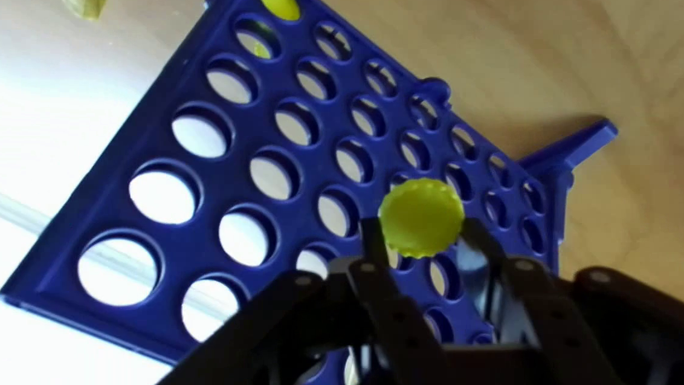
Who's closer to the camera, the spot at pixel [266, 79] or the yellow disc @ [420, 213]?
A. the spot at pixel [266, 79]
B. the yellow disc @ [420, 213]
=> B. the yellow disc @ [420, 213]
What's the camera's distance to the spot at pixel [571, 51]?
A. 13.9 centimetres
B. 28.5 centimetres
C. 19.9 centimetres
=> B. 28.5 centimetres
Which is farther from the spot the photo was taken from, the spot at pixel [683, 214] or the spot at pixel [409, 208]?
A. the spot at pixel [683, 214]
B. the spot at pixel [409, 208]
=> A. the spot at pixel [683, 214]
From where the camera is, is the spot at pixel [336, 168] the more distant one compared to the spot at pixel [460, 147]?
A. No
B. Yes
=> A. No
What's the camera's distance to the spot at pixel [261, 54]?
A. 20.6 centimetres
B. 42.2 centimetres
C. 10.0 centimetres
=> A. 20.6 centimetres
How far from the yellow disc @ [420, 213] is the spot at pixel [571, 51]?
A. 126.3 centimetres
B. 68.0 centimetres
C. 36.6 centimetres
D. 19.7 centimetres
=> D. 19.7 centimetres
